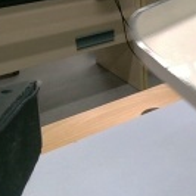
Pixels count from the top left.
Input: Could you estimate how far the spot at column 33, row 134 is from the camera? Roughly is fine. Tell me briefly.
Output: Depth: 91 mm.
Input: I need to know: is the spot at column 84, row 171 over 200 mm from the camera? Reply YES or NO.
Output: YES.
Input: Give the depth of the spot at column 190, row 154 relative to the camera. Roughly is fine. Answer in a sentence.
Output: It's about 394 mm away.
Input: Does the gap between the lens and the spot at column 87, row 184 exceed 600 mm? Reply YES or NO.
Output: NO.
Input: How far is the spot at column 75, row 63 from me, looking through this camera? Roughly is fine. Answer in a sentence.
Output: It's 2244 mm away.
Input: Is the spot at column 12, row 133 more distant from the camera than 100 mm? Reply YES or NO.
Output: NO.
